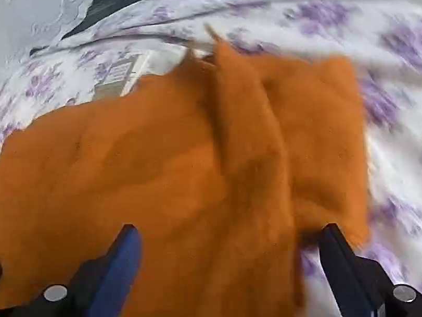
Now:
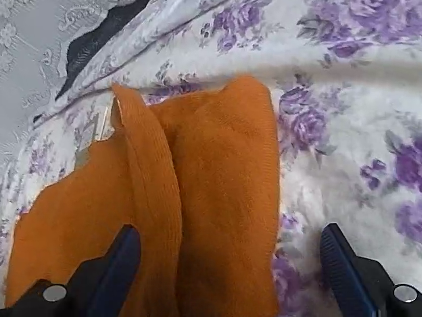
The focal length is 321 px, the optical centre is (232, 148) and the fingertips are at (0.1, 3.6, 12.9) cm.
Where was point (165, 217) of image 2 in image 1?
[267, 146]
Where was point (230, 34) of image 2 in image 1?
[313, 24]
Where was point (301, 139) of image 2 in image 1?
[374, 115]
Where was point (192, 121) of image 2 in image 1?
[291, 79]
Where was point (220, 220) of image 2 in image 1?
[325, 157]
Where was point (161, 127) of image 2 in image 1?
[257, 76]
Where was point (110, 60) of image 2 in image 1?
[166, 11]
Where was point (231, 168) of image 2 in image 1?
[336, 121]
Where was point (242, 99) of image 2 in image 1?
[344, 74]
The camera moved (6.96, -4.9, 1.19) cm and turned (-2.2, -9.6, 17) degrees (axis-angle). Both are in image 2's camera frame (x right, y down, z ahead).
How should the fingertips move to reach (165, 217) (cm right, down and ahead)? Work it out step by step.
Same point in image 1: (267, 146)
Lens distortion: small
With the camera's turn undone = (267, 146) rotated by (2.2, 9.6, -17) degrees = (318, 115)
Parallax in x = 318 - 165 = 153 px
Pixels from centre = 318 - 232 = 86 px
Depth = (focal length × move right - pixels from centre × move ahead) / parallax = (321 × 6.96 - 86 × 1.19) / 153 = (2234.16 - 102.34) / 153 = 2131.82 / 153 = 13.9 cm
Right of the camera = (x - centre x) × depth / focal length = (165 - 232) × 13.9 / 321 = -2.9 cm
Down from the camera = (y - centre y) × depth / focal length = (217 - 148) × 13.9 / 321 = 3.0 cm
From the fingertips = (right, down, depth) - fingertips = (-2.9, 3.0, 13.9) - (0.1, 3.6, 12.9) = (-3.0, -0.6, 1.0) cm
Between the fingers? maybe
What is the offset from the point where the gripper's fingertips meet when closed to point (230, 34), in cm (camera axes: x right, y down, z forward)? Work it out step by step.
Same point in image 1: (313, 24)
Lens distortion: large, but it mostly cancels out here
With the camera's turn undone = (313, 24) rotated by (2.2, 9.6, -17) degrees = (329, -25)
Parallax in x = 329 - 230 = 99 px
Pixels from centre = 329 - 232 = 97 px
Depth = (focal length × move right - pixels from centre × move ahead) / parallax = (321 × 6.96 - 97 × 1.19) / 99 = (2234.16 - 115.43) / 99 = 2118.73 / 99 = 21.4 cm
Right of the camera ≈ -0.2 cm
Down from the camera ≈ -7.9 cm
From the fingertips = (right, down, depth) - fingertips = (-0.2, -7.9, 21.4) - (0.1, 3.6, 12.9) = (-0.3, -11.5, 8.5) cm
Between the fingers? no
